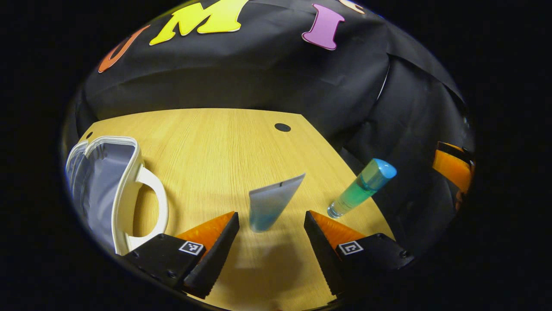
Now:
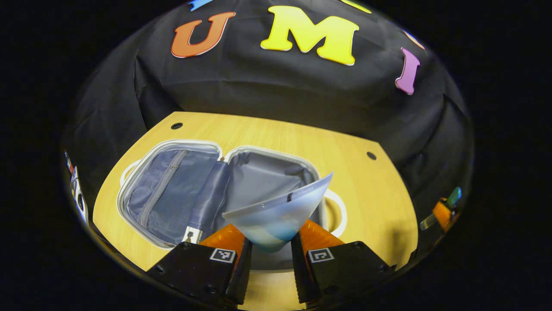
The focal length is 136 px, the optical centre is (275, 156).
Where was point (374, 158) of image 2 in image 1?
[287, 129]
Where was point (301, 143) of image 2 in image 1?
[173, 127]
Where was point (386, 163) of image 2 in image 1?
[306, 133]
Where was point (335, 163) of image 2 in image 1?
[206, 142]
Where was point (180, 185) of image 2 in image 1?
out of view
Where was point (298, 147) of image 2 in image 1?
[167, 132]
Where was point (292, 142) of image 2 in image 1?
[164, 128]
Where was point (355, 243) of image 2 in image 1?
on the gripper
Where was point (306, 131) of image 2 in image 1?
[190, 113]
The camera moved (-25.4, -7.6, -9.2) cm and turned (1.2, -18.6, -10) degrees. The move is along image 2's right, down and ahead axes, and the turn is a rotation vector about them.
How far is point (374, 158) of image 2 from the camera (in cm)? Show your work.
Same point in image 1: (287, 129)
Lens distortion: too large to triangulate
Depth by eye ~ 48.4 cm
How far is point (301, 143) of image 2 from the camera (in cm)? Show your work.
Same point in image 1: (173, 127)
Lens distortion: too large to triangulate
Depth by eye ~ 48.0 cm
